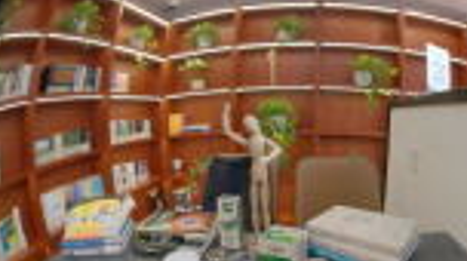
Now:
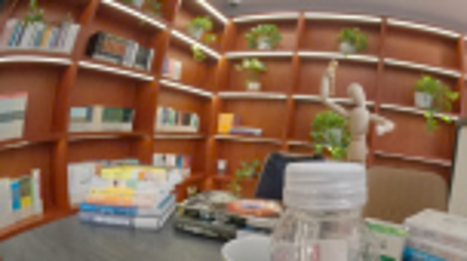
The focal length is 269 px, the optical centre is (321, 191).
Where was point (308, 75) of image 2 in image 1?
[249, 66]
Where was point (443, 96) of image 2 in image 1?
[383, 73]
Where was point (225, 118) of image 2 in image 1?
[175, 118]
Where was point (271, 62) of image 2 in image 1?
[213, 59]
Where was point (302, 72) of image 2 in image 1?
[243, 64]
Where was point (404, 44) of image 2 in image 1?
[341, 25]
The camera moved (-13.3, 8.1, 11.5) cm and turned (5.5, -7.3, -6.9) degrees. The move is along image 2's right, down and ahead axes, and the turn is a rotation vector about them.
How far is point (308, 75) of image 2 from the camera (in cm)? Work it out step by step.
Same point in image 1: (249, 66)
Lens distortion: too large to triangulate
Estimated depth ≈ 243.2 cm
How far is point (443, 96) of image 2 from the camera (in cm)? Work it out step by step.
Same point in image 1: (383, 73)
Lens distortion: too large to triangulate
Estimated depth ≈ 217.1 cm
